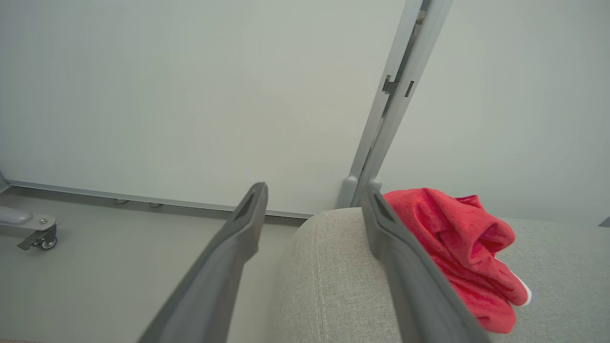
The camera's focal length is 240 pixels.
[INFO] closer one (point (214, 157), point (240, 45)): Point (240, 45)
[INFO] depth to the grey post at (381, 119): 56.3 cm
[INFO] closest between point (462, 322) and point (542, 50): Point (462, 322)
